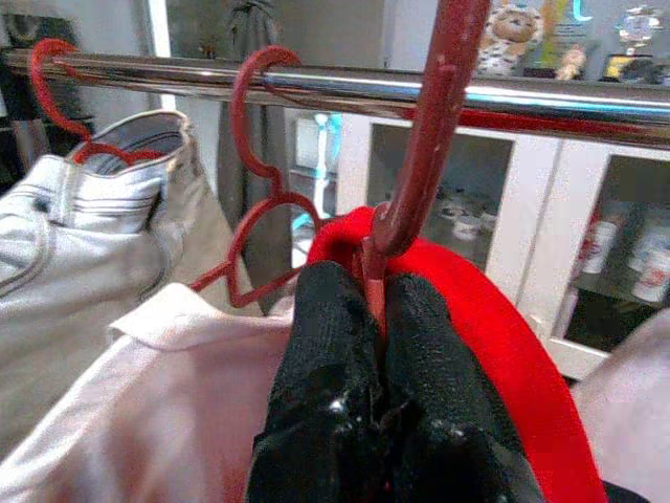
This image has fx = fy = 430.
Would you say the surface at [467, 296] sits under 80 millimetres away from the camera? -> no
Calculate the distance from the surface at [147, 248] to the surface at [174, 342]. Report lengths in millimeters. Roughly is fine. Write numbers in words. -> one hundred sixty-eight millimetres
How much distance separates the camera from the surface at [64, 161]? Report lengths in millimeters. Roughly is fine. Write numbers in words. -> three hundred millimetres
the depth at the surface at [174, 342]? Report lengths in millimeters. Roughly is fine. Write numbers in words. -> one hundred eighty-one millimetres
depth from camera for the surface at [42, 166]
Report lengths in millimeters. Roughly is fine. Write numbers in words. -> two hundred ninety-one millimetres
